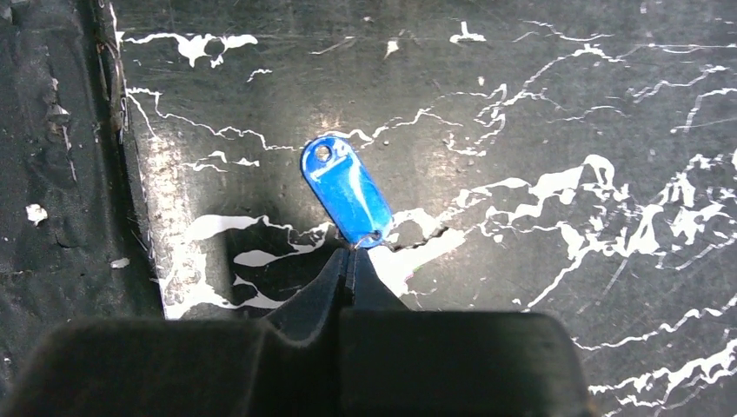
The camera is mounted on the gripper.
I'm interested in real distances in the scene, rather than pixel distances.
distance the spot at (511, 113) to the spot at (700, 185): 136mm
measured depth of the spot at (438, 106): 160mm
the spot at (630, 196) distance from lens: 199mm
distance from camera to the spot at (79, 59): 123mm
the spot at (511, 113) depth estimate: 171mm
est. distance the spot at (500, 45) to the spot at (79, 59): 160mm
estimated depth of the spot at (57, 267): 130mm
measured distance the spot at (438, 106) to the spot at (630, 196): 123mm
